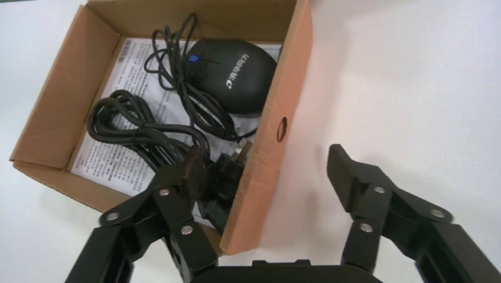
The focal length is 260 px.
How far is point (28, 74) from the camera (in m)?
0.355
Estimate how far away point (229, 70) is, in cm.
19.9
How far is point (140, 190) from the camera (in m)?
0.242
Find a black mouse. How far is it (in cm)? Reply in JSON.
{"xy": [232, 67], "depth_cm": 19.9}
